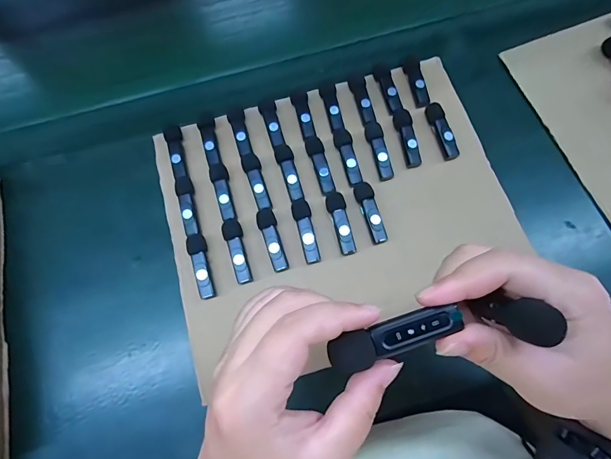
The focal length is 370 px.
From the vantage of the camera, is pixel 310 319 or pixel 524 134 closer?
pixel 310 319

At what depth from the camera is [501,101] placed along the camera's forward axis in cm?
42.1

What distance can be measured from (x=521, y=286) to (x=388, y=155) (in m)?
0.24

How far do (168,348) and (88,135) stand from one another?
270mm

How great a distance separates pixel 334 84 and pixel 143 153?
0.23 metres

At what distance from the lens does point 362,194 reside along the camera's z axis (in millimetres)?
382

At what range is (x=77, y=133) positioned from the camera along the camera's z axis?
17.24 inches

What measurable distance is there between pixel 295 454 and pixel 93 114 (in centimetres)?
45.4

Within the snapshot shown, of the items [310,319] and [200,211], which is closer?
[310,319]

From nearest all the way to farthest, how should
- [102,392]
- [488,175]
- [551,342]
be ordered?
1. [551,342]
2. [102,392]
3. [488,175]

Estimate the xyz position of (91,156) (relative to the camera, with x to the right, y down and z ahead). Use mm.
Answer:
(-248, -84, 426)

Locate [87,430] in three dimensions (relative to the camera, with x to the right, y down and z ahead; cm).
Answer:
(-20.2, 18.6, 34.2)

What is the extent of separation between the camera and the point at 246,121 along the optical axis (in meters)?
0.41

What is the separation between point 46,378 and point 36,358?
2.3 centimetres

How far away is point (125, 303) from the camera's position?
0.37 metres

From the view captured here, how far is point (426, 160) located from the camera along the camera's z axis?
0.39 meters

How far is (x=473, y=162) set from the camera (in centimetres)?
39.0

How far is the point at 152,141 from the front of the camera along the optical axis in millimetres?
424

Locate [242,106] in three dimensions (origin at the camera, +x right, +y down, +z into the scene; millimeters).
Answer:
(-72, -141, 420)

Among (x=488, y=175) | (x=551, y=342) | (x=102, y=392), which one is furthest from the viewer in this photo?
(x=488, y=175)

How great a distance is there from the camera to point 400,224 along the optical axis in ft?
1.23

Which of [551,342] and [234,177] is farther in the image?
[234,177]

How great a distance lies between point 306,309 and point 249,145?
27.8cm
